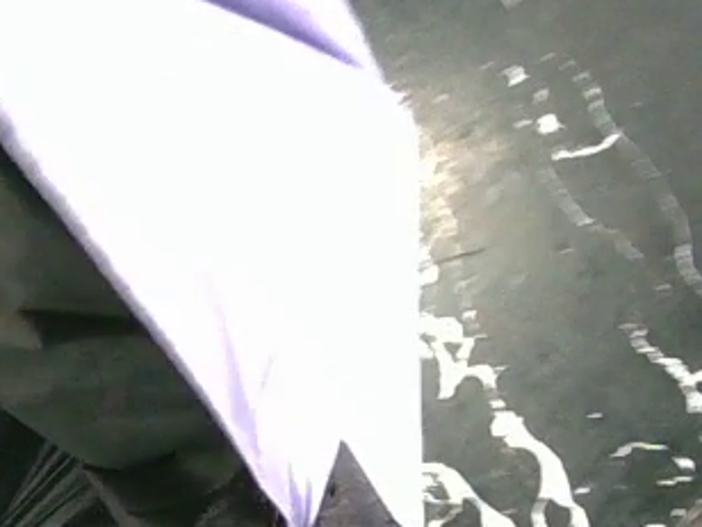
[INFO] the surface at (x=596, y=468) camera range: 9.4 inches
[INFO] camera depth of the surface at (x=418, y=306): 8.6 inches
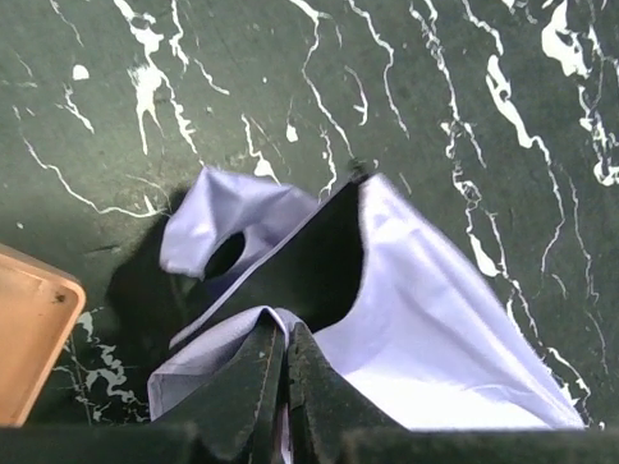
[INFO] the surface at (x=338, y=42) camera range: 10.3 inches
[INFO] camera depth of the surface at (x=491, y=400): 7.6 inches
